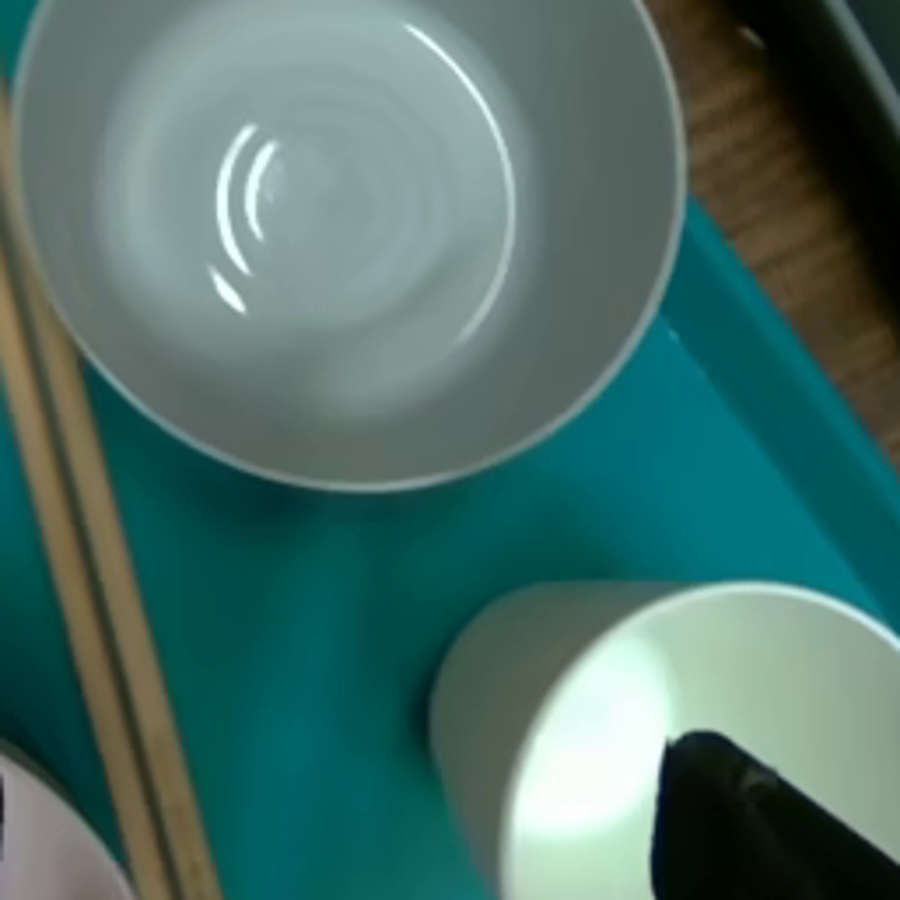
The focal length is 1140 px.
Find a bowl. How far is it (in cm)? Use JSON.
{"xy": [355, 145], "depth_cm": 23.9}
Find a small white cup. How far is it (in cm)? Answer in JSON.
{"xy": [814, 716], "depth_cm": 18.5}
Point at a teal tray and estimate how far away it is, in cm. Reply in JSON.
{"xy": [716, 478], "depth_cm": 25.5}
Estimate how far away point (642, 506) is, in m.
0.252
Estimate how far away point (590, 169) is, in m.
0.228
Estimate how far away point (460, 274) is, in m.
0.245
